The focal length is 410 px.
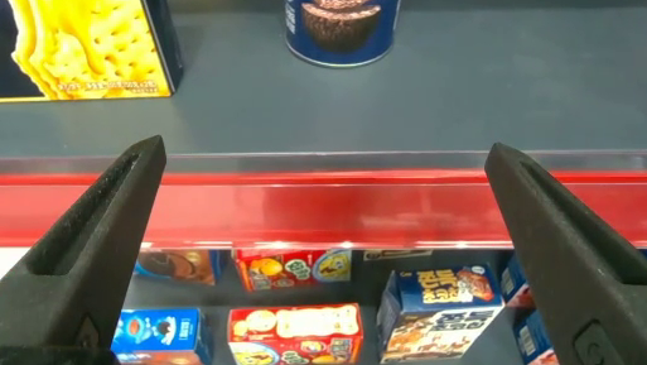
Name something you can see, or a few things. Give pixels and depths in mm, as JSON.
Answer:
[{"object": "cracker box", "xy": [54, 22], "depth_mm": 172}, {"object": "blue can", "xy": [344, 9], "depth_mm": 198}]

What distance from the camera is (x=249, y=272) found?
51.7 cm

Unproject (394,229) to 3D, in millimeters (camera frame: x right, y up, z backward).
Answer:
(34, -23, -203)

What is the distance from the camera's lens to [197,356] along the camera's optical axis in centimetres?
43.8

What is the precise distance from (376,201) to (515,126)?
78 mm

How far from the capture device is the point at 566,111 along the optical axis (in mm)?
213

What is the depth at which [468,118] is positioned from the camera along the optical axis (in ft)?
0.68

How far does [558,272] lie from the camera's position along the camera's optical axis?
94mm

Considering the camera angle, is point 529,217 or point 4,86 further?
point 4,86

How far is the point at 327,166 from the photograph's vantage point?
19.2 cm

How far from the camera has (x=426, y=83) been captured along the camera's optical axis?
0.22 m

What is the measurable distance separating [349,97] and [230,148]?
6.7 cm

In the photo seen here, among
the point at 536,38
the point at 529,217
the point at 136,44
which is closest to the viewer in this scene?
the point at 529,217

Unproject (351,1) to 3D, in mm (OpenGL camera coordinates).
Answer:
(13, 85, -195)

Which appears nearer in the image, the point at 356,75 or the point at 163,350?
the point at 356,75

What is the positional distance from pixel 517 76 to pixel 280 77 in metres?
0.13

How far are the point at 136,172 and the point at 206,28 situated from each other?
168mm

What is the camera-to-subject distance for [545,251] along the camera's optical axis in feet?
0.32
